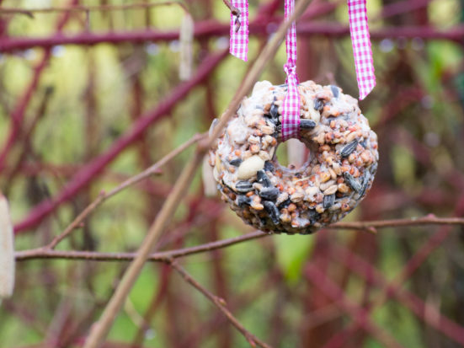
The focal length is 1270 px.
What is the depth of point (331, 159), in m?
0.592
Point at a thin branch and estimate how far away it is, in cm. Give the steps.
Location: (121, 188)
Endpoints: (47, 247), (200, 134)
Span in pixels = √((200 - 47)² + (247 - 134)²) = 190 px
Real span ≈ 9.0 cm
Depth = focal length × real span / span in pixels = 1270 × 9.0 / 190 = 60.2 cm
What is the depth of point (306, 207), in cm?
58.7
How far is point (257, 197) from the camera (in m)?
0.584
